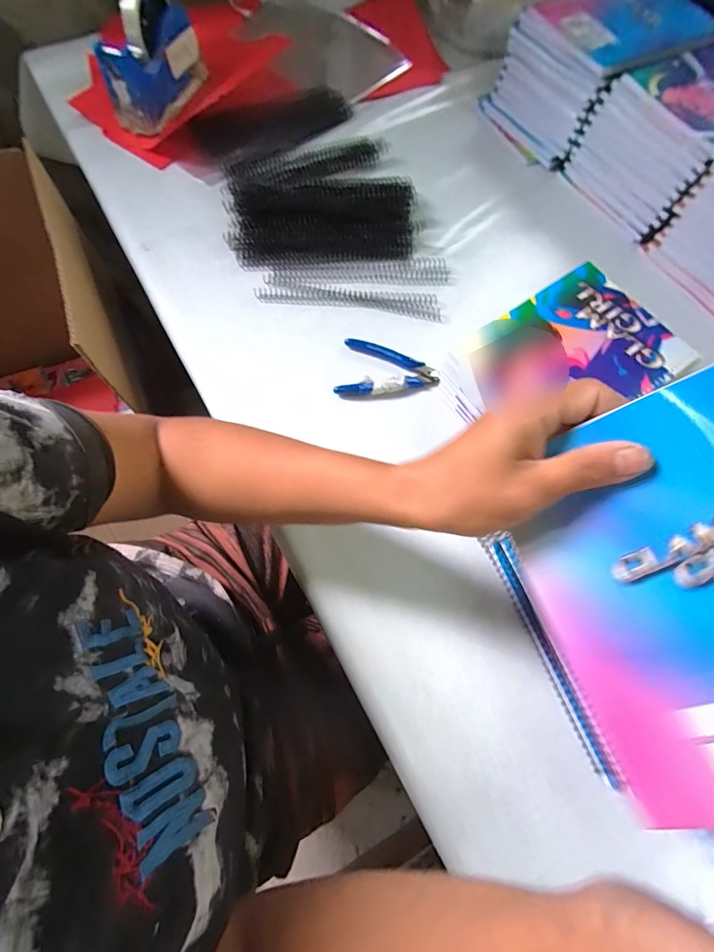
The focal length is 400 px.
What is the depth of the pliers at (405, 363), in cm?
43.8
